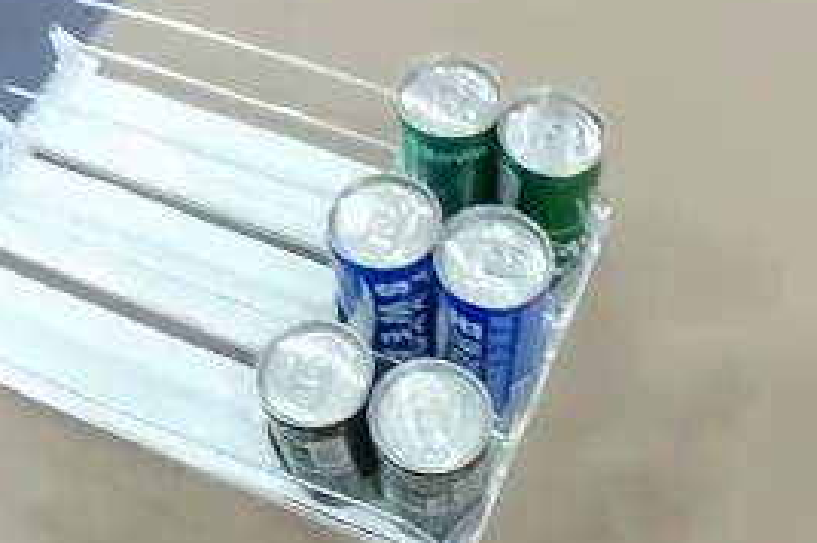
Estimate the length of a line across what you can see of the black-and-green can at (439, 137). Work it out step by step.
Real size ~ 4.3 cm
Edges: (403, 137), (495, 137)
Apparent size = 495 - 403 = 92 px
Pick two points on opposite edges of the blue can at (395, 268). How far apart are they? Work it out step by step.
Real size ~ 4.2 cm
Edges: (336, 268), (431, 268)
Apparent size = 431 - 336 = 95 px
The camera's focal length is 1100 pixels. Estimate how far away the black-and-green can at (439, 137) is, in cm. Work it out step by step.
Distance = focal length * real size / apparent size = 1100 * 4.3 / 92 = 51.4 cm
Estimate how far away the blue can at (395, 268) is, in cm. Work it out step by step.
Distance = focal length * real size / apparent size = 1100 * 4.2 / 95 = 48.6 cm
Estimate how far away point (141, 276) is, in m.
0.620
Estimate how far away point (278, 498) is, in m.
0.570
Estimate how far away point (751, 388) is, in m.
0.614
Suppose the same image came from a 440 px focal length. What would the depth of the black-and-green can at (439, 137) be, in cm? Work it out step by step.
Distance = focal length * real size / apparent size = 440 * 4.3 / 92 = 20.6 cm
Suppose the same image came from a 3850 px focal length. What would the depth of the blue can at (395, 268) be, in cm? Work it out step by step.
Distance = focal length * real size / apparent size = 3850 * 4.2 / 95 = 170.2 cm
